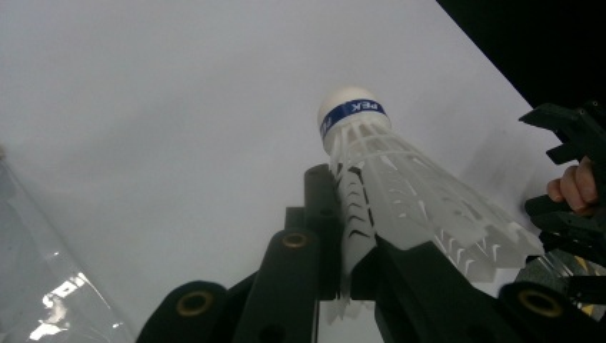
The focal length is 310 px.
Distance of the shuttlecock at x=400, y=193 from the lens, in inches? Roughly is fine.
3
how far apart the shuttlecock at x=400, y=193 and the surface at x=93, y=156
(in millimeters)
233
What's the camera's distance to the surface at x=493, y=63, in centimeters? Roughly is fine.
47
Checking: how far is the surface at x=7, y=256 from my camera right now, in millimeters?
194
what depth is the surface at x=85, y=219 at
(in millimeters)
215
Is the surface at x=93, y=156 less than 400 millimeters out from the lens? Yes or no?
Yes.
